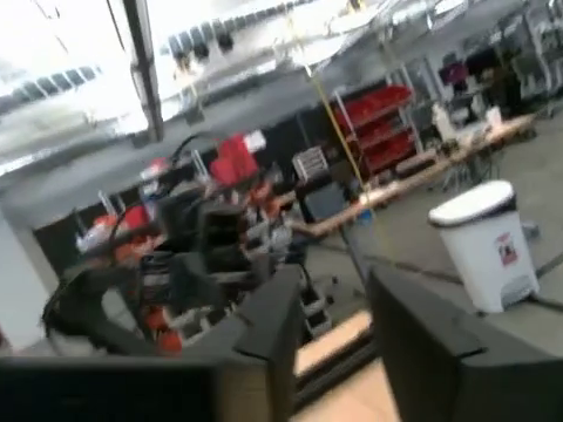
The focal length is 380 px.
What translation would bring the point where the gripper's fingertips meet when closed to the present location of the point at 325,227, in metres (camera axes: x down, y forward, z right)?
(0.083, 2.154, 0.251)

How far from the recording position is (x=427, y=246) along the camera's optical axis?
326.8 centimetres

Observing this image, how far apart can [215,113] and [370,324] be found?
174.97 inches

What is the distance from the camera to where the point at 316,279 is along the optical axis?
3.639 metres

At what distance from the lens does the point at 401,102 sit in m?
4.950

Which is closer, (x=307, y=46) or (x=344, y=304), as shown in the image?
(x=344, y=304)

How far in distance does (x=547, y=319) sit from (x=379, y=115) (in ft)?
11.773

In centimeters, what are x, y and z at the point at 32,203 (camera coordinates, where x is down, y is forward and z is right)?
(-9.1, 458.4, -296.2)

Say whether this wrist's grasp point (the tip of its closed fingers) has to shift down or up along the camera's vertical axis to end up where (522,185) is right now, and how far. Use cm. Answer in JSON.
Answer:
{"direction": "up", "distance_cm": 26.4}

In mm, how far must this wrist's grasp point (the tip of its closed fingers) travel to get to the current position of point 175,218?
412

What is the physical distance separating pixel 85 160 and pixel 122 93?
1026 millimetres

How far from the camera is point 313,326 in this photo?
7.673 feet

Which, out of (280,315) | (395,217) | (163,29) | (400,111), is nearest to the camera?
(280,315)

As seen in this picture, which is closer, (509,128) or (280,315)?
(280,315)

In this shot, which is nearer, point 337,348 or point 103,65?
point 337,348

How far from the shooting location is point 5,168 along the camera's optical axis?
172.86 inches

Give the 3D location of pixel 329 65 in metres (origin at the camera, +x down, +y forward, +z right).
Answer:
(-1.889, 4.874, 0.619)

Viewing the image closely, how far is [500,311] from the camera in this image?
2.001 metres

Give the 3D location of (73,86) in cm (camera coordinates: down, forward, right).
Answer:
(-123.0, 378.5, -204.7)

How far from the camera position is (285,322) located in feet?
0.228

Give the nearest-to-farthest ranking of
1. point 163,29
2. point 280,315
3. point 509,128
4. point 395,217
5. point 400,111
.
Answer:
point 280,315, point 509,128, point 163,29, point 395,217, point 400,111

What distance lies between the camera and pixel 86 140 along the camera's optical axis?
457.6 cm

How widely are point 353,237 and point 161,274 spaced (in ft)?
7.754

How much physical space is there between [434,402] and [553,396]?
0.030 metres

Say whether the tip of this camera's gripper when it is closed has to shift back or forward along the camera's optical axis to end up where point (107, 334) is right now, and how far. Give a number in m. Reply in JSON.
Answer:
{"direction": "forward", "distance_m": 0.541}

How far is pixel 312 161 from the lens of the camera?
193.94 inches

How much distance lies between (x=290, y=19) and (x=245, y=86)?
962 millimetres
